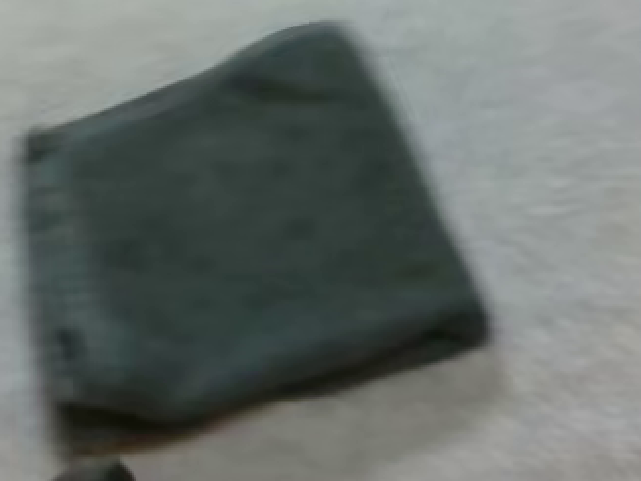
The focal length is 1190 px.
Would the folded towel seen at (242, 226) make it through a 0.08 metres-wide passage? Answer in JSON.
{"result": false}
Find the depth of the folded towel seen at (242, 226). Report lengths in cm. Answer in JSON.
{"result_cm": 41.4}
